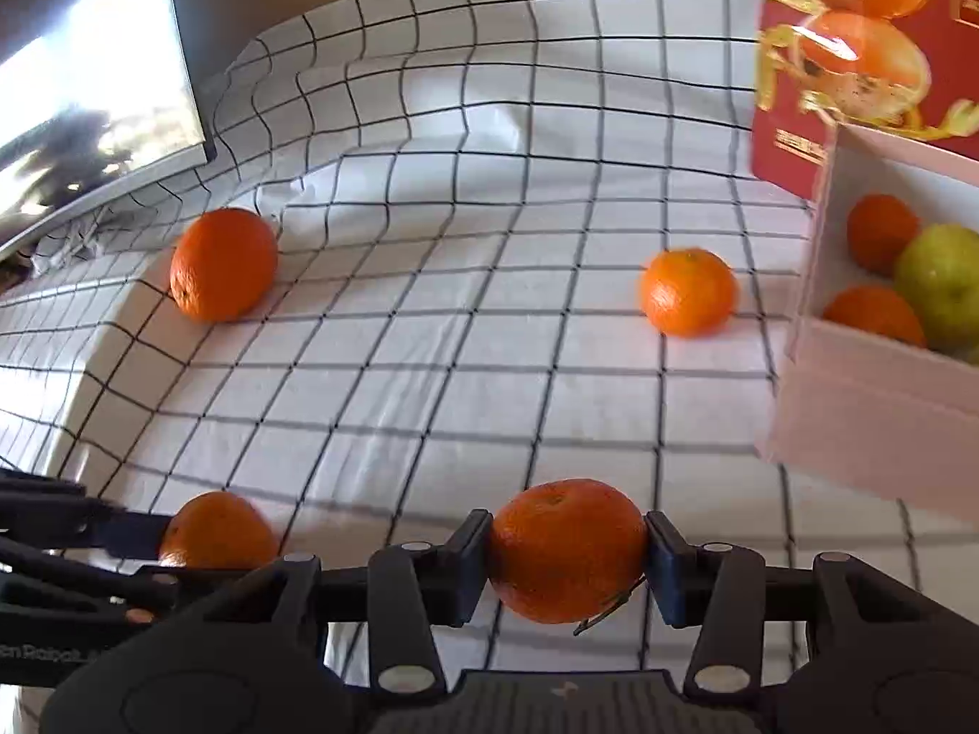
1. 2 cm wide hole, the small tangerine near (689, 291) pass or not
no
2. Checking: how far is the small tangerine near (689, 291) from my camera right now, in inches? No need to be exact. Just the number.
9
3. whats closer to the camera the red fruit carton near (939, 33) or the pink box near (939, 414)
pink box
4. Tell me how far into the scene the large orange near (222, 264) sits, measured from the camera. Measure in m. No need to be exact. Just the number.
0.26
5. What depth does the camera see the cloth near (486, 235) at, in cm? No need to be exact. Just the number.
32
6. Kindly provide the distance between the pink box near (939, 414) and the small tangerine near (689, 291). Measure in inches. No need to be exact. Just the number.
5
